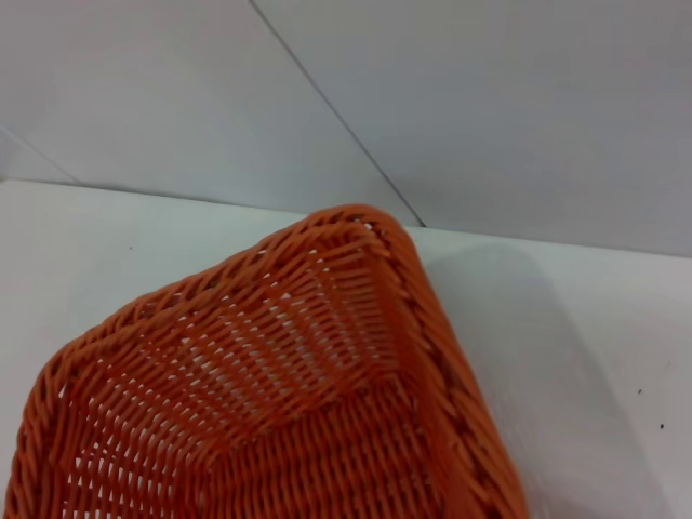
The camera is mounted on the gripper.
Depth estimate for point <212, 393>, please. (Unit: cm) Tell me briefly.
Along the camera's viewing axis, point <212, 393> is 33.7 cm out.
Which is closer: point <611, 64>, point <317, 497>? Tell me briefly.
Of point <611, 64> and point <317, 497>, the lower depth value goes to point <611, 64>.
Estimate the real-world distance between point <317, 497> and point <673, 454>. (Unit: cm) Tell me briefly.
Measured in 3D, the distance from point <317, 497> to point <673, 454> is 15.5 cm.
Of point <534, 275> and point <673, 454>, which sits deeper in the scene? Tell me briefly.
Of point <534, 275> and point <673, 454>, the one farther from the camera is point <534, 275>.
